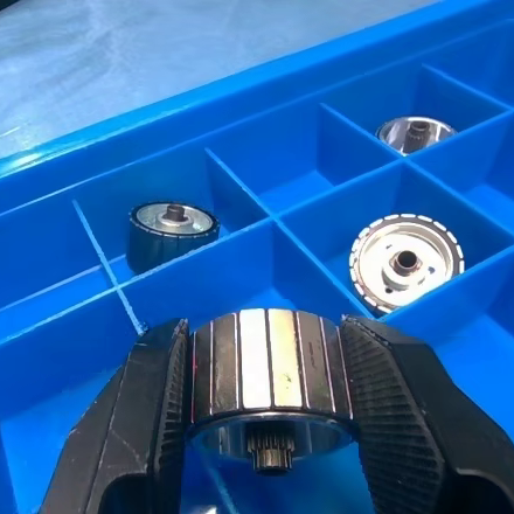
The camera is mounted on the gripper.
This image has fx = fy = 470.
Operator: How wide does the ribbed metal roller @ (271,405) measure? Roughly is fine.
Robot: 3 centimeters
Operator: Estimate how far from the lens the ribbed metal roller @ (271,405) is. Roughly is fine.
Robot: 8 centimeters
